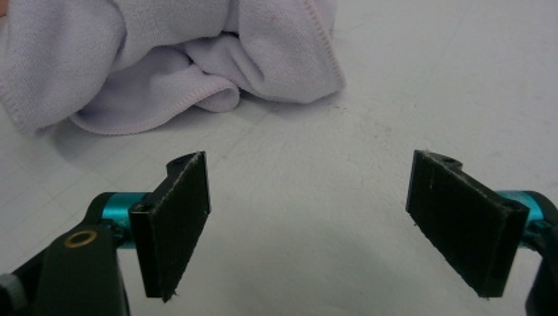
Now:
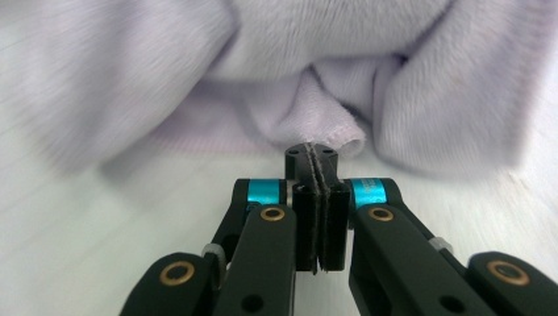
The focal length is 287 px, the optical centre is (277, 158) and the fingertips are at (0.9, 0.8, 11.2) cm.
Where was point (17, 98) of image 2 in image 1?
out of view
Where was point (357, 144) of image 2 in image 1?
[230, 93]
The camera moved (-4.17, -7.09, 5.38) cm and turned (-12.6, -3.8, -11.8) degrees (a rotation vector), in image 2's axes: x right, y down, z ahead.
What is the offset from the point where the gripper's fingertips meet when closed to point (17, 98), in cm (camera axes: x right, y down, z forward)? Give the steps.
Same point in image 1: out of view, so can't triangulate
Depth ≈ 14.3 cm
Right of the camera ≈ -13.1 cm
Down from the camera ≈ -3.1 cm
Offset = (right, down, depth) − fingertips = (-13.1, -3.1, 14.3) − (0.9, 0.8, 11.2) = (-14.0, -3.9, 3.1) cm
Between the fingers? no
